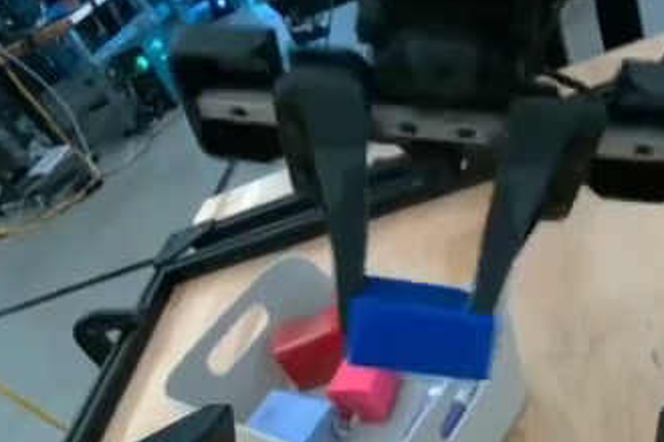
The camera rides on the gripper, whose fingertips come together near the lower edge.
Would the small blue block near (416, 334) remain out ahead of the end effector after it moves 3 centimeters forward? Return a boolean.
True

